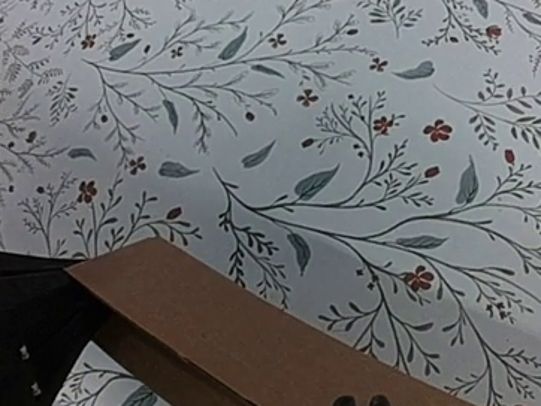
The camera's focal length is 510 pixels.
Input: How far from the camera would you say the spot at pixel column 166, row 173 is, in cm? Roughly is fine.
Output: About 35 cm
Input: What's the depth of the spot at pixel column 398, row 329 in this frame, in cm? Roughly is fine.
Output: About 27 cm
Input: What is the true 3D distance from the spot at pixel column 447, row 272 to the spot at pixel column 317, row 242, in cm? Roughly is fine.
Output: About 8 cm
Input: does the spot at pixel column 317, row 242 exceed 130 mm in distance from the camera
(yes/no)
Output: Yes
